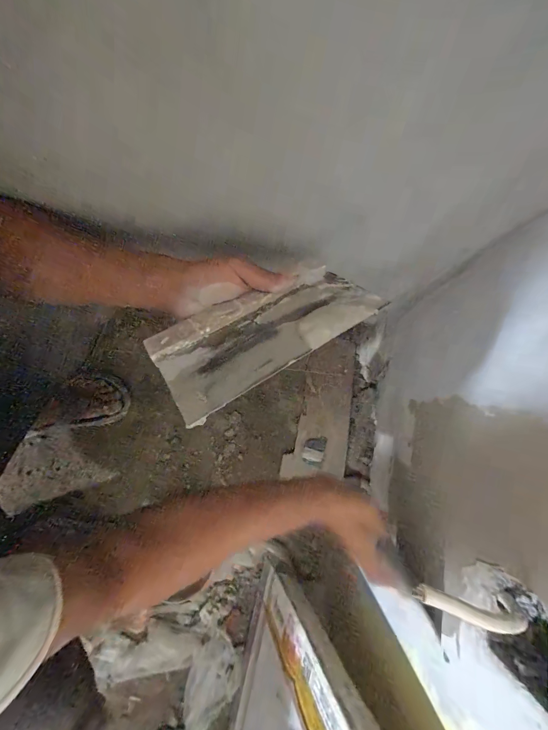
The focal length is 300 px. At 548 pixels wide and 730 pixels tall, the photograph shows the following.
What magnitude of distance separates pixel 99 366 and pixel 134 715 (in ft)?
2.319

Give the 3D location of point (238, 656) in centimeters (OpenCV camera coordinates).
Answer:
(-7.3, 58.2, 60.1)

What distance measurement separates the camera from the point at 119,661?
0.606 meters

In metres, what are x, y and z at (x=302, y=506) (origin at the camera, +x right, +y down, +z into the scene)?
(0.062, 0.313, 0.667)

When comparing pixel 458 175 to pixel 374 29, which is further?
pixel 458 175

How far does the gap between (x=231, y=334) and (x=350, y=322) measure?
10.6 cm

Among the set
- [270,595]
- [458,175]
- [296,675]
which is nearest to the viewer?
[458,175]

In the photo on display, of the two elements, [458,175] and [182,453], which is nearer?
[458,175]

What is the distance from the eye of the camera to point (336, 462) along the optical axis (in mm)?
663

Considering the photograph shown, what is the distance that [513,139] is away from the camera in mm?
181

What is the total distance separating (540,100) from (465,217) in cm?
11.0

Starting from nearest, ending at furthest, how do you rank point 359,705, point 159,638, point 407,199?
point 407,199, point 359,705, point 159,638

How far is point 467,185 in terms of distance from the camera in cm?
22.8

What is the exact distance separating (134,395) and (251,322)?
1.646 ft

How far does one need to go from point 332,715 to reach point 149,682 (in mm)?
499

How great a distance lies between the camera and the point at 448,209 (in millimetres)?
257

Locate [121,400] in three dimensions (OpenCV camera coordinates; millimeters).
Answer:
(-343, 81, 665)

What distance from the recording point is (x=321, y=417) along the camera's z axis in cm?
70.1

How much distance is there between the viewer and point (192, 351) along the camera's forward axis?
27.0 cm

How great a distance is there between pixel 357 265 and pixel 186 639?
2.551ft

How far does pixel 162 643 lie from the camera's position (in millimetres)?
613

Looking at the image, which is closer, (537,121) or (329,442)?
(537,121)

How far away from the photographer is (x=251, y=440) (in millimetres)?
689
